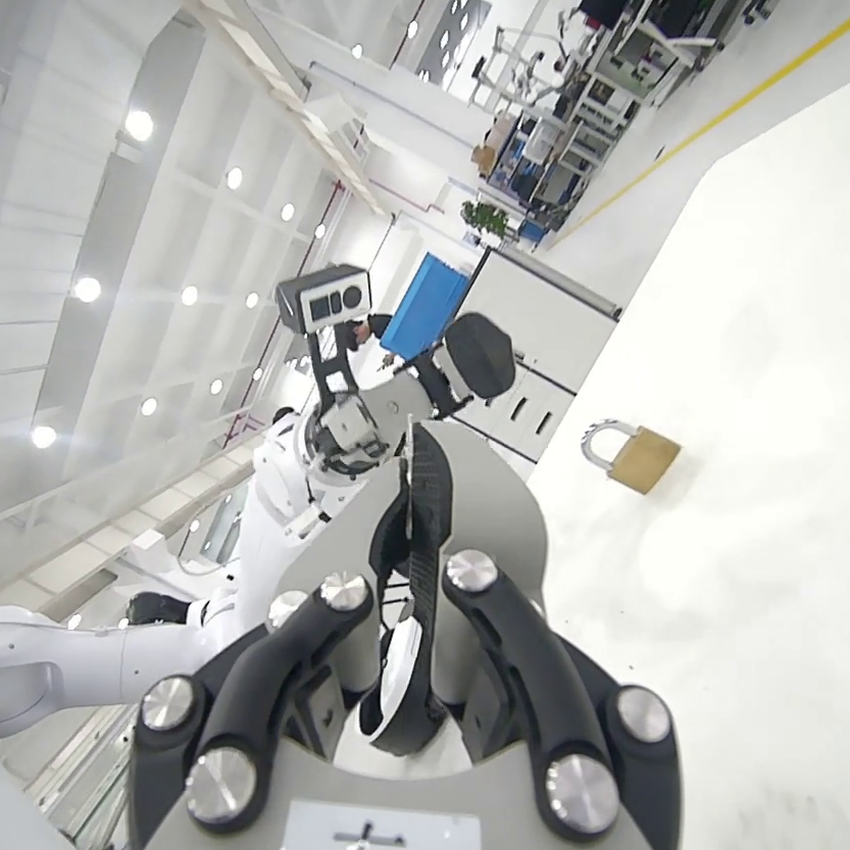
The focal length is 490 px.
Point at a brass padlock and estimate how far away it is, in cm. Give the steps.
Position in the image: (646, 456)
Opposite edges: (613, 480), (640, 427)
Span in the image = sqrt((640 - 613)**2 + (480 - 427)**2) = 59 px
True span ~ 4.2 cm
Distance = focal length * true span / span in the image = 490 * 4.2 / 59 = 34.9 cm
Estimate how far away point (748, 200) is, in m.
0.407
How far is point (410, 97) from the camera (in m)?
4.435
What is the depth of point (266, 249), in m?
5.192
